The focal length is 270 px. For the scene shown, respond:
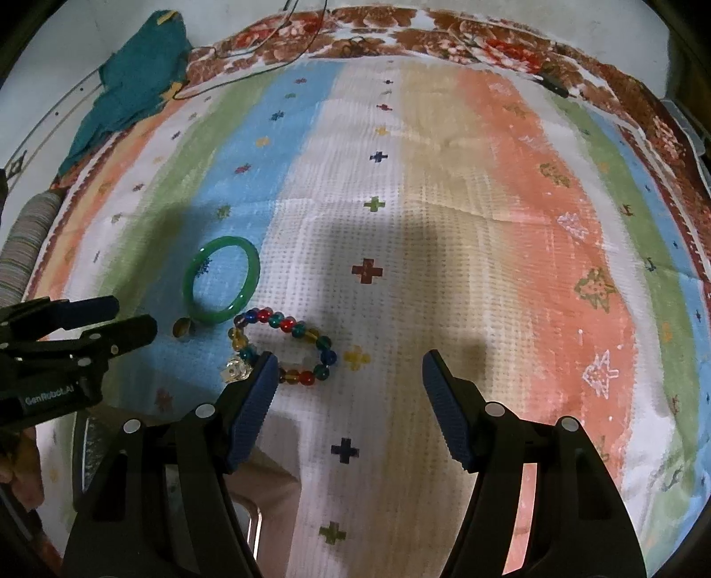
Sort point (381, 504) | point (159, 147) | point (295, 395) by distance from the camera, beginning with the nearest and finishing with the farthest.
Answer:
point (381, 504) → point (295, 395) → point (159, 147)

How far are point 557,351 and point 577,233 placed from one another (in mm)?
116

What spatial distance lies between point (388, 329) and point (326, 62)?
0.504 m

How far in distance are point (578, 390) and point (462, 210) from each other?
16.3 centimetres

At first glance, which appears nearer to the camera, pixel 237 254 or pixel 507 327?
pixel 507 327

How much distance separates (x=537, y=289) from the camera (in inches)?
6.50

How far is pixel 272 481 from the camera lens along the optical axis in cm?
11.3

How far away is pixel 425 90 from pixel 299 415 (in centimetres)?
40.8

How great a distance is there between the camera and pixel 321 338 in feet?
0.542

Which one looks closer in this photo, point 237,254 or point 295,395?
point 295,395

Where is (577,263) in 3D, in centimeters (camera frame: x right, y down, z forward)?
(18.3, -2.2, 17.0)

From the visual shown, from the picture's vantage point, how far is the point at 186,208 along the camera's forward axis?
238 millimetres

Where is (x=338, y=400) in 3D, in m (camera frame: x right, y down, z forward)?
(-0.009, 0.064, 0.150)

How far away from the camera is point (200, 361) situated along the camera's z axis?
6.67 inches

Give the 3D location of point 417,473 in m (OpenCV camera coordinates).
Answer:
(0.036, 0.103, 0.126)

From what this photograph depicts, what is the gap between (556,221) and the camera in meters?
0.188

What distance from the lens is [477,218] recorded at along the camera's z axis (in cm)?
19.2

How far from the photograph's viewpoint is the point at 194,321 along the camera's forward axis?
0.601 feet

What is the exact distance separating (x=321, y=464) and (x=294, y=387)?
51 mm

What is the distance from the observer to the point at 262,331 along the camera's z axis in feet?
0.568

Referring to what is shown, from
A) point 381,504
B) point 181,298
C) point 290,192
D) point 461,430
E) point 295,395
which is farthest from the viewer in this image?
point 290,192

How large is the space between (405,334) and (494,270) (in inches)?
3.12

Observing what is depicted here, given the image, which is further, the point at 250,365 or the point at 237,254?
the point at 237,254
